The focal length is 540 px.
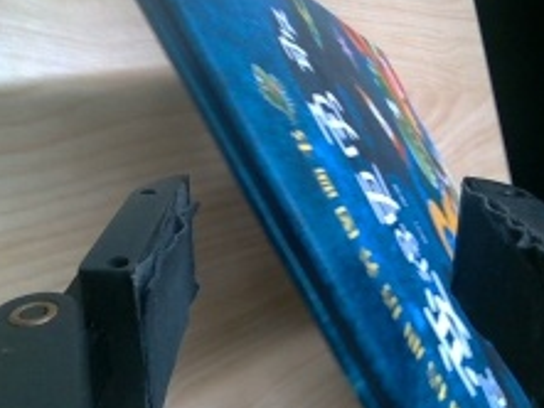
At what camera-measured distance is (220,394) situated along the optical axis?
0.22 metres

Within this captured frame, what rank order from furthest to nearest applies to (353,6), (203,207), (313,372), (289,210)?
(353,6) → (313,372) → (203,207) → (289,210)

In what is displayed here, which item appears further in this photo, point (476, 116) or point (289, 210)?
point (476, 116)

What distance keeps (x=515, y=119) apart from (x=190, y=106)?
872 mm

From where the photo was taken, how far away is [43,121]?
0.594ft

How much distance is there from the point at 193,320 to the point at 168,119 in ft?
0.28

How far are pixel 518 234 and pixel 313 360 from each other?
202 mm

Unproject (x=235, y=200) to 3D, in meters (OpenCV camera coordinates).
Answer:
(-0.017, -0.002, 0.246)

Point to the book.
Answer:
(343,160)

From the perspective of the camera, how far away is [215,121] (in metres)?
0.10

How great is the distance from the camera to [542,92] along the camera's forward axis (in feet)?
3.03

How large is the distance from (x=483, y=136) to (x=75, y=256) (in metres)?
0.44

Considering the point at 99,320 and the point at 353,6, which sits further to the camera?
the point at 353,6

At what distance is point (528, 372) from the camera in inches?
3.37

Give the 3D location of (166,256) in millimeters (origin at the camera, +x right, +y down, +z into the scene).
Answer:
(-17, 9, 86)

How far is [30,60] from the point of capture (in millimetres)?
181

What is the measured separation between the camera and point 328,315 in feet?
0.32

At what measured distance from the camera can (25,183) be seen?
17.4 cm
